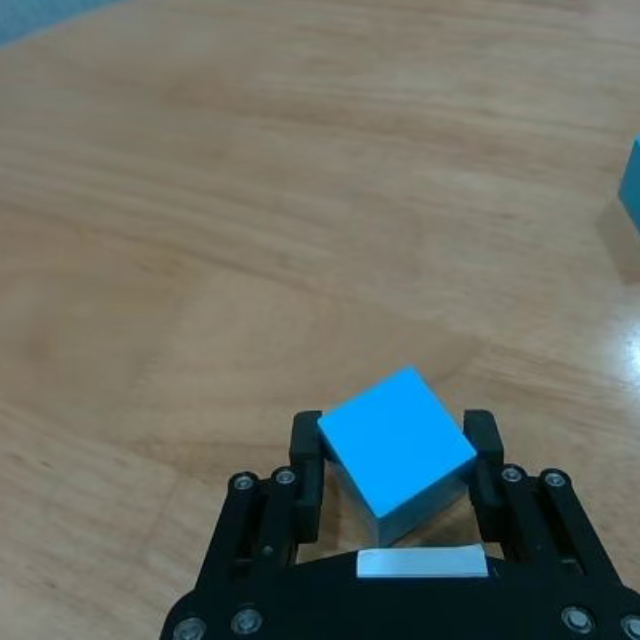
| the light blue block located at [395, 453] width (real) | 1.2 inches |
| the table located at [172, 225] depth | 10.3 inches |
